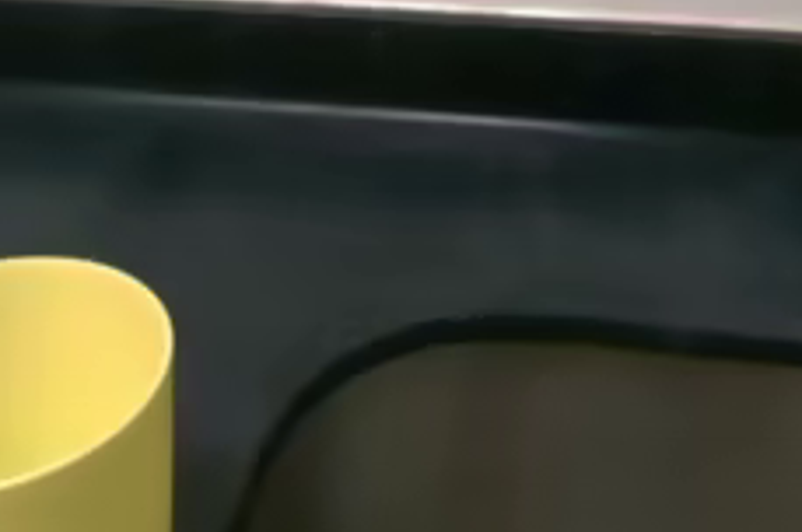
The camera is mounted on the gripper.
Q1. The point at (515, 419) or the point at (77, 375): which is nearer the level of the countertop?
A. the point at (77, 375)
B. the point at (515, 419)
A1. B.

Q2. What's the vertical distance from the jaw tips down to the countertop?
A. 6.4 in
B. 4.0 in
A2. A.

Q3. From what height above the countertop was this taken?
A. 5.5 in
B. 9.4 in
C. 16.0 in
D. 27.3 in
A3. B.

